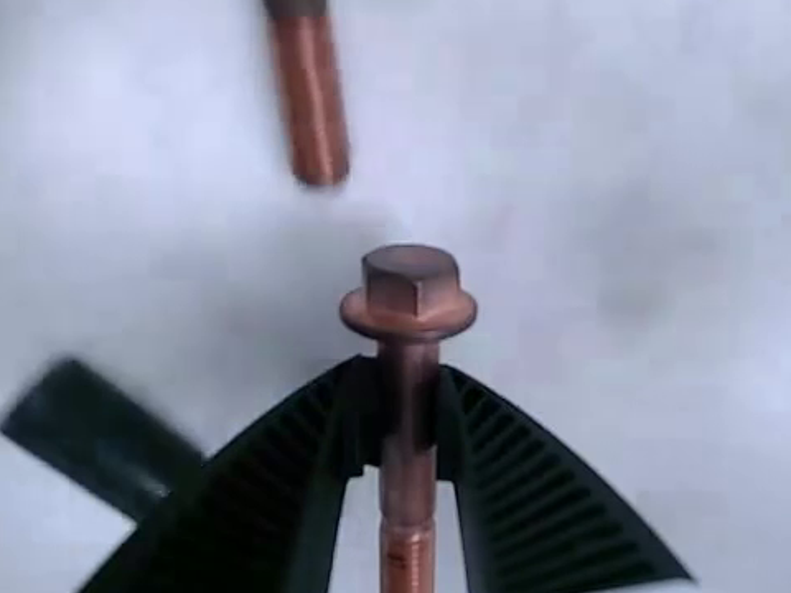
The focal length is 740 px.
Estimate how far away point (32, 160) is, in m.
0.127
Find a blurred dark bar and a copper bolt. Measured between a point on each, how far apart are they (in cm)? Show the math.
Blurred dark bar: at (94, 435), depth ≈ 13.4 cm
Copper bolt: at (409, 305), depth ≈ 11.6 cm
Gap in the image plane ≈ 6.2 cm
Depth gap = 13.4 − 11.6 = 1.8 cm
Distance = √(gap in the image plane² + depth gap²) = √(6.2² + 1.8²) = 6.5 cm
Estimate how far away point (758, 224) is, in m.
0.131
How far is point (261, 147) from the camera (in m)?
0.125
